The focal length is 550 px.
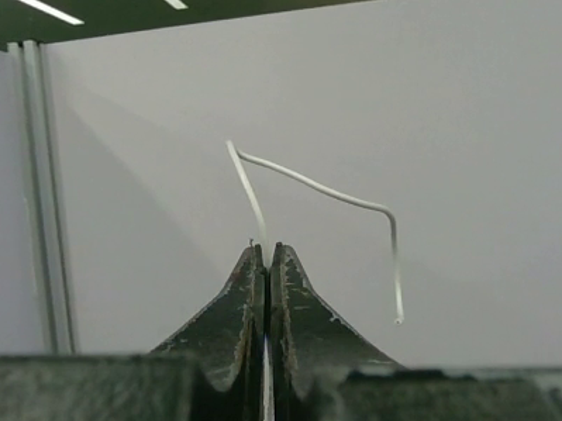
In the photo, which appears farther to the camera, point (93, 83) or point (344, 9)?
point (93, 83)

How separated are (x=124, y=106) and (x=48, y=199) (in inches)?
5.59

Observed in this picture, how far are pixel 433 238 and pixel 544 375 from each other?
1.899 ft

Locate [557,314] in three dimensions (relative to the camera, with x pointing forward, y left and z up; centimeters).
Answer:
(58.9, -29.3, -11.0)

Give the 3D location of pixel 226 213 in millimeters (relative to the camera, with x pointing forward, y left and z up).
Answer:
(627, 62, -3)

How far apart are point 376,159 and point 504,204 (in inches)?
5.56

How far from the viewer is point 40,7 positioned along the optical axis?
3.00 meters

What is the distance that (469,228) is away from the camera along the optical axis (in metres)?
0.59

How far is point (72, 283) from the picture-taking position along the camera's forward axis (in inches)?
26.38

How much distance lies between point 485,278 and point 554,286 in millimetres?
72

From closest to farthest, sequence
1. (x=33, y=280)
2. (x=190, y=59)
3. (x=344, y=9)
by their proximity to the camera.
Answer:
1. (x=344, y=9)
2. (x=190, y=59)
3. (x=33, y=280)

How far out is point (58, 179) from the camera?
0.65 m

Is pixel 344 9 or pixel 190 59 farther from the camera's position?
pixel 190 59

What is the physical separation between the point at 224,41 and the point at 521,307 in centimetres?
43.0

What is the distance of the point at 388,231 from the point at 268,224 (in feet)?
0.43

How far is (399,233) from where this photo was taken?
599 mm

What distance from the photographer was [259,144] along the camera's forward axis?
60.9 cm

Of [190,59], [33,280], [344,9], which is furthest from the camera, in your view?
[33,280]

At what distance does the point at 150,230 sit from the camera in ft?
2.12

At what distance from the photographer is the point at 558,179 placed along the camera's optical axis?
1.863 ft

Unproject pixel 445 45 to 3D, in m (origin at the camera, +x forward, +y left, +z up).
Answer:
(0.561, -0.169, 0.169)

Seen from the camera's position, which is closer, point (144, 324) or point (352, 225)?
point (352, 225)

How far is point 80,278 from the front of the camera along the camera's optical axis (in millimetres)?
668
